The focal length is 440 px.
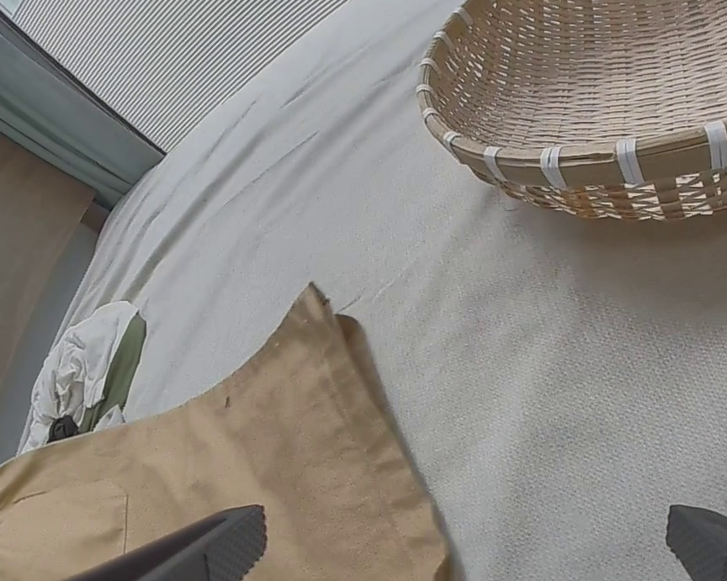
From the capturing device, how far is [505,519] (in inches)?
6.72

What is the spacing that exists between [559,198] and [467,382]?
0.104 m

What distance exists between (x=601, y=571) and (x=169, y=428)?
13.99 inches

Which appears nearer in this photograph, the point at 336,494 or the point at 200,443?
the point at 336,494

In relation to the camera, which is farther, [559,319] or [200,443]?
[200,443]

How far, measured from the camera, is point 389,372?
10.30 inches

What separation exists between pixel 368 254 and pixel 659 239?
20.9 centimetres

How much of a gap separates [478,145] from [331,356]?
0.560 ft

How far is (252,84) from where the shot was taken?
1049mm

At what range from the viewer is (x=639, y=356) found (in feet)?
0.527

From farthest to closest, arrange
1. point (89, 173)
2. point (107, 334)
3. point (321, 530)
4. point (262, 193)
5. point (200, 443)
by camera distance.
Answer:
point (89, 173) → point (107, 334) → point (262, 193) → point (200, 443) → point (321, 530)

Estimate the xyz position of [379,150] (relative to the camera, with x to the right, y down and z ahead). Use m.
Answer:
(0.012, -0.133, 0.409)

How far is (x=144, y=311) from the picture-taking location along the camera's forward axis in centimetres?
64.5

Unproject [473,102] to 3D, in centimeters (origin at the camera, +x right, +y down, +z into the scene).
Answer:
(7.1, -12.9, 27.8)

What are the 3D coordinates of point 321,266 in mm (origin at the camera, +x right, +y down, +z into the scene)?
(-35, -20, 371)

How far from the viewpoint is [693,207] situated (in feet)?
0.473

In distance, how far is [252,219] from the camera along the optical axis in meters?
0.523

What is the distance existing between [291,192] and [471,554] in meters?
0.408

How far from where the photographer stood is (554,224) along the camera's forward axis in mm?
226

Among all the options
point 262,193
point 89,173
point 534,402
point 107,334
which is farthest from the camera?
point 89,173

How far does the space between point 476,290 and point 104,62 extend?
143.7 cm

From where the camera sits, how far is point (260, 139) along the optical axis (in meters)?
0.671

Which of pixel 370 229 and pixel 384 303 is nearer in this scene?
pixel 384 303
